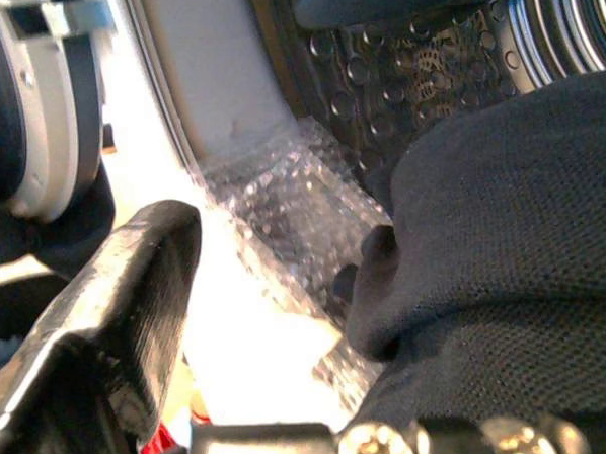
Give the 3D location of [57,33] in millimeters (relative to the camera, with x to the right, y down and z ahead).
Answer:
(-136, -107, 229)

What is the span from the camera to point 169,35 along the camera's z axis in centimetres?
23.6

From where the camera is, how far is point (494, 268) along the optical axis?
6.4 cm

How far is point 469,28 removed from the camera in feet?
1.60

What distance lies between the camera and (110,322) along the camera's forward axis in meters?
0.06

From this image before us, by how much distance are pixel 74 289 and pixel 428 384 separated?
5.9 centimetres

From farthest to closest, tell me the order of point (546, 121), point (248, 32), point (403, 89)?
point (403, 89) > point (248, 32) > point (546, 121)

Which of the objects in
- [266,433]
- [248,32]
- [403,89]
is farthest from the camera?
[403,89]

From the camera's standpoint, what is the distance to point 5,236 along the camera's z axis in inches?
12.76

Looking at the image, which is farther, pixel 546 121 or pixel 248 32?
pixel 248 32

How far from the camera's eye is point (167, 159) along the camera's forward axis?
0.810ft

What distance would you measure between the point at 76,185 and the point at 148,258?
267mm

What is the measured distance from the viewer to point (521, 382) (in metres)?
0.06

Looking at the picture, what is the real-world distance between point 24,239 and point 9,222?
17mm

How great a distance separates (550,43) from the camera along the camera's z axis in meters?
0.52

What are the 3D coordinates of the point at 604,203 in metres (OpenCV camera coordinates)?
(0.045, -0.004, 0.061)

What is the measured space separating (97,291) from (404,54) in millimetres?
422

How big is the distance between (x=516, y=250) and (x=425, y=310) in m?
0.02

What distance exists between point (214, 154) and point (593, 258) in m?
0.22

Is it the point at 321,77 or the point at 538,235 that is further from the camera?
the point at 321,77

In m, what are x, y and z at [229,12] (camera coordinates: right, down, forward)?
(-0.045, -0.131, 0.251)

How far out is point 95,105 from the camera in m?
0.26

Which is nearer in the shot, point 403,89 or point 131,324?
point 131,324
